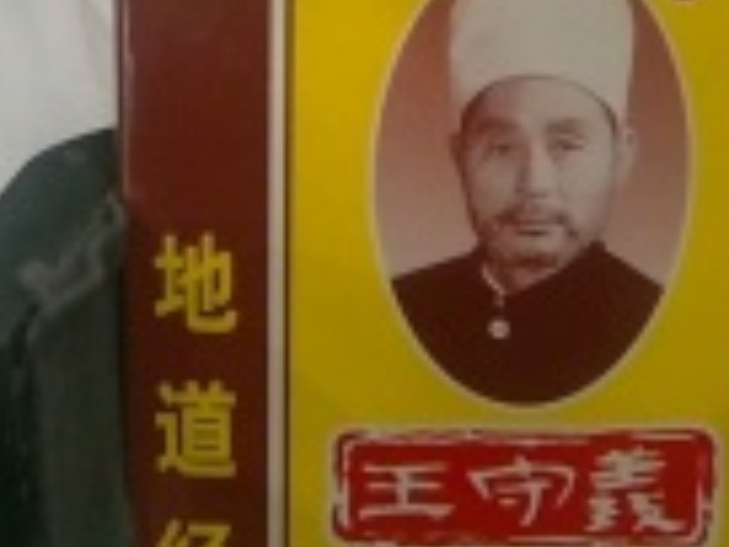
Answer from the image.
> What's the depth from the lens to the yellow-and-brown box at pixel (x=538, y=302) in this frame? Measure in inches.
Depth: 3.3in.
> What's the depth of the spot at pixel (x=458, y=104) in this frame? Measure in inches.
Depth: 3.2in.
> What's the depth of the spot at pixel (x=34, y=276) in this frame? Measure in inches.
Depth: 3.0in.
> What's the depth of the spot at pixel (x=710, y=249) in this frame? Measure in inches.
Depth: 3.2in.
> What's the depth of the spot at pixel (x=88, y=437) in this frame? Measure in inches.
Depth: 3.1in.
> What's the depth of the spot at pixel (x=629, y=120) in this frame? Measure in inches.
Depth: 3.2in.
